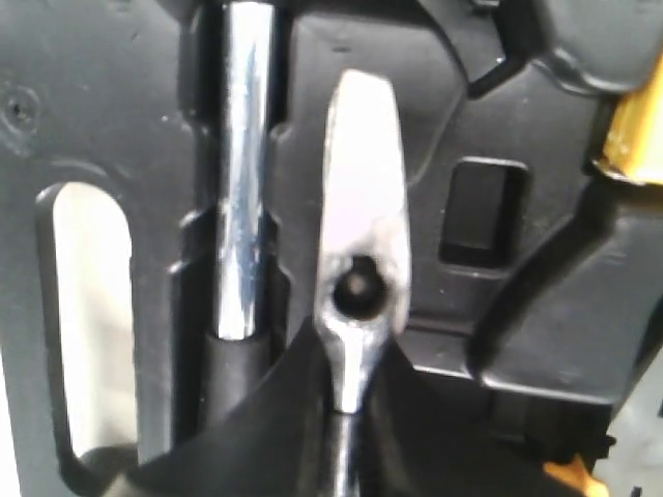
Please estimate how far the spot at pixel (188, 235) lies from the spot at pixel (347, 68). (in millimetres) Format: JSON
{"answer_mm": 52}

Tell me the distance from the viewpoint to the spot at pixel (347, 68). (in millimetres) Format: JSON
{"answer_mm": 106}

How far is the spot at pixel (514, 36) from where the picture was taken? (in millimetres) Format: JSON
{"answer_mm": 105}

How much is the distance from the spot at pixel (276, 377) to the spot at pixel (595, 132)? (in millimetres) Format: JSON
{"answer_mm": 82}

